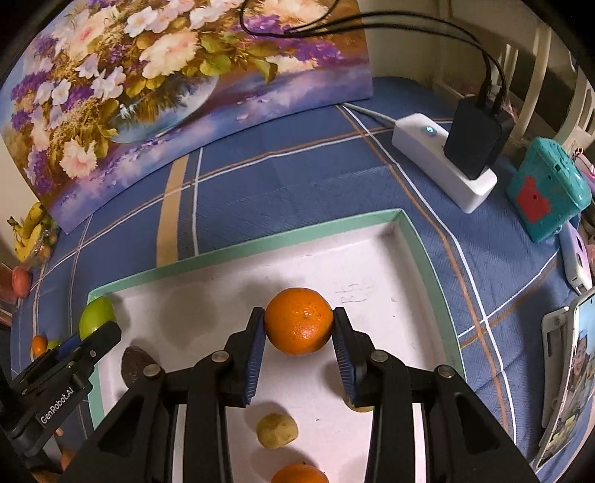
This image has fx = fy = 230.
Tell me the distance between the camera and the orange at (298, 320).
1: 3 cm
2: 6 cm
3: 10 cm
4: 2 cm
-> 3
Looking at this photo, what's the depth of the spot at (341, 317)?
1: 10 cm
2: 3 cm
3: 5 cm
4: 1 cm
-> 1
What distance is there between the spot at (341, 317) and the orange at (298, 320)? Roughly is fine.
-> 2 cm
